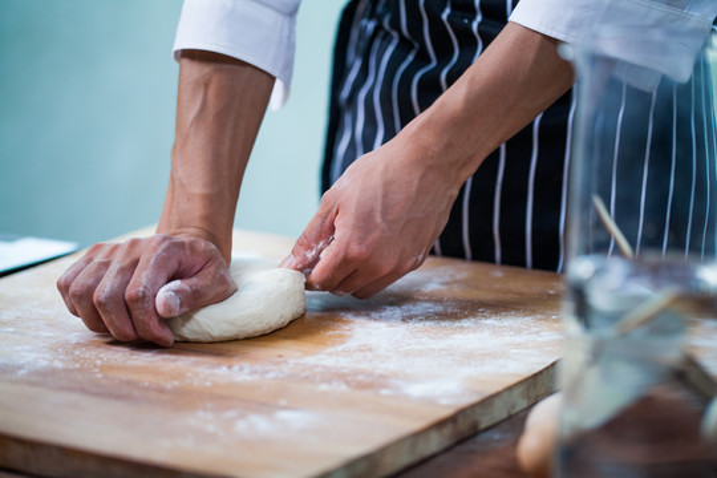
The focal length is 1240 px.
The ball of dough @ (246, 306) — depth? Give it in cm. A rough figure will do. Estimated at 92 centimetres.
